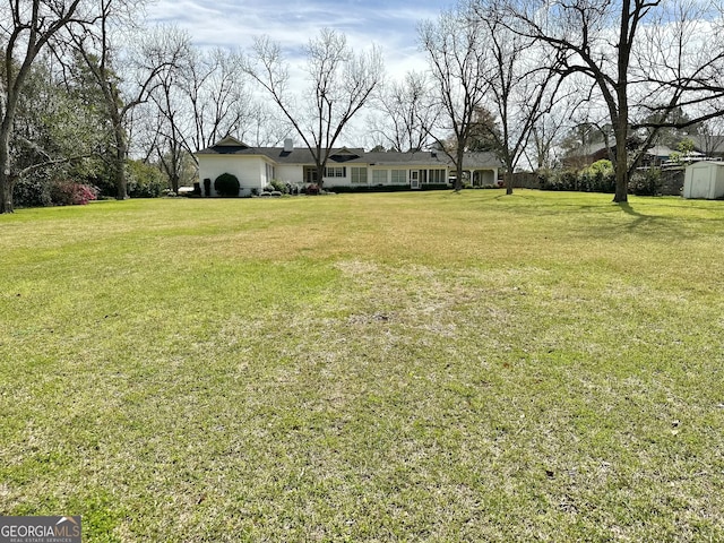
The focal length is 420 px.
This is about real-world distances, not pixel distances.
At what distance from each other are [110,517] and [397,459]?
1311 mm

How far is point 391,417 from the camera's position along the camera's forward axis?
249cm

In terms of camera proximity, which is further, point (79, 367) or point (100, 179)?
point (100, 179)

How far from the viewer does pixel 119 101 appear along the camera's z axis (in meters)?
31.5

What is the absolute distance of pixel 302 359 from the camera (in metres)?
3.29

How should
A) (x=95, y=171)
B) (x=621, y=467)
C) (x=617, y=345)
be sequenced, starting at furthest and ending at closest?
(x=95, y=171) → (x=617, y=345) → (x=621, y=467)

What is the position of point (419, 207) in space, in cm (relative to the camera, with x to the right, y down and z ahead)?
(274, -306, 1989)

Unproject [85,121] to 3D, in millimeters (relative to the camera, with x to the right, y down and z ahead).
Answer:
(-13770, -7462, 20672)

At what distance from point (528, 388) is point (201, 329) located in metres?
2.85

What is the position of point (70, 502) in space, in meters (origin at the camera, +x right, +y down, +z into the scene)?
(-1.30, 1.03, 1.85)

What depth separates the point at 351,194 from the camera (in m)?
40.4

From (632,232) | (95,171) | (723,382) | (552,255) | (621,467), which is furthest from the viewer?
(95,171)

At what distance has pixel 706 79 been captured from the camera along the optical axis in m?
14.2

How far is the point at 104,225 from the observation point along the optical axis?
472 inches

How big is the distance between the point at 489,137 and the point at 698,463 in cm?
4814

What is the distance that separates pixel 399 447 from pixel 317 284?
11.2 ft

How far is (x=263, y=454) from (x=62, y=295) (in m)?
4.13

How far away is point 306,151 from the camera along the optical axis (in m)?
45.8

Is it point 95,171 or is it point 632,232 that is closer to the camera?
point 632,232

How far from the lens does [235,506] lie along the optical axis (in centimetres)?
184

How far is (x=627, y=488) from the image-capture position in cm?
192

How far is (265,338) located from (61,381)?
4.87ft
